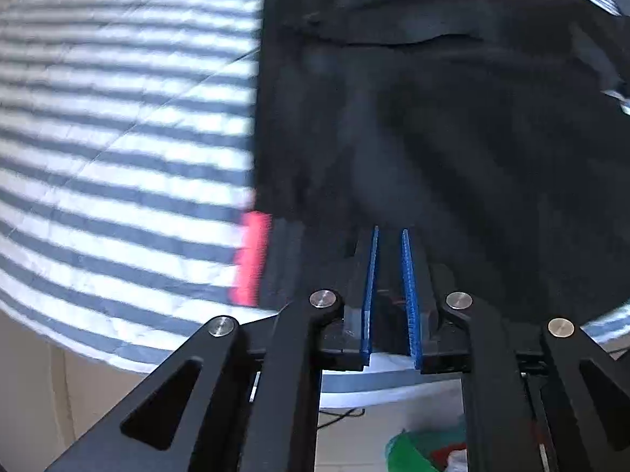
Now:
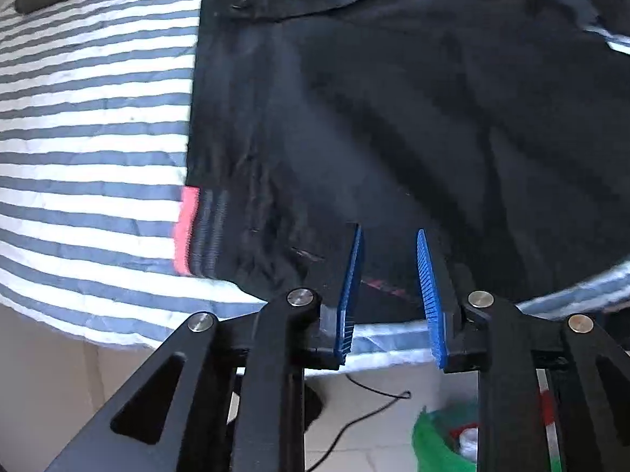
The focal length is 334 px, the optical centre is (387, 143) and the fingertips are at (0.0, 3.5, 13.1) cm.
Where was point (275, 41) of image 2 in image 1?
[344, 66]
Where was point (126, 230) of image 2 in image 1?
[166, 248]
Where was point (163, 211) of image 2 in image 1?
[217, 234]
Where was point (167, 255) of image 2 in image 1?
[220, 282]
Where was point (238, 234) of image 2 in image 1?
[313, 270]
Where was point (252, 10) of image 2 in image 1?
[322, 27]
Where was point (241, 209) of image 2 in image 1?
[316, 243]
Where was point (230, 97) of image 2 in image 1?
[299, 119]
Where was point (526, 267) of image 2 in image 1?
[551, 307]
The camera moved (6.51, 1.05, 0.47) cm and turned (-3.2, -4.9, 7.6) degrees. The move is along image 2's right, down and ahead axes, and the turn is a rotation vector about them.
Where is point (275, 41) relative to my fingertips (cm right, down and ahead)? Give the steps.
Match in image 1: (344, 66)
Lens distortion: too large to triangulate
Estimated depth ≈ 23.6 cm
Right of the camera ≈ -8.6 cm
Down from the camera ≈ -7.8 cm
From the fingertips = (right, down, depth) - fingertips = (-8.6, -7.8, 23.6) - (0.0, 3.5, 13.1) = (-8.6, -11.3, 10.5) cm
Would the fingertips close on that exact spot? no
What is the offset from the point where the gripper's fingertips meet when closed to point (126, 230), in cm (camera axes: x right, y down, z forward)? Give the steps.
Match in image 1: (166, 248)
Lens distortion: too large to triangulate
Estimated depth ≈ 15.1 cm
Right of the camera ≈ -15.8 cm
Down from the camera ≈ 5.2 cm
From the fingertips = (right, down, depth) - fingertips = (-15.8, 5.2, 15.1) - (0.0, 3.5, 13.1) = (-15.8, 1.7, 2.0) cm
Would the fingertips close on that exact spot? no
